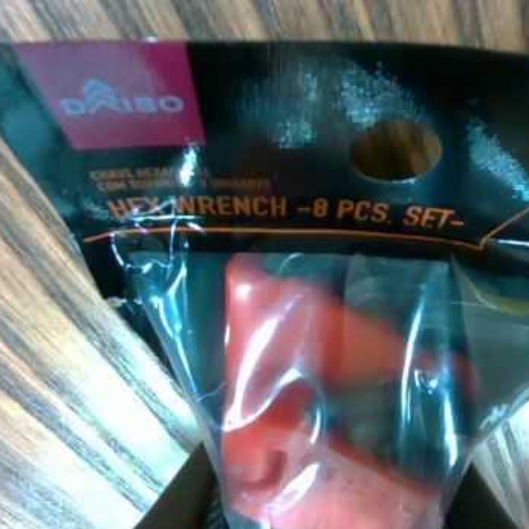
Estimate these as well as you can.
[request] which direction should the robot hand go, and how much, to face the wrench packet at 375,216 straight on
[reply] Right: 0.7 cm; up: 5.2 cm.
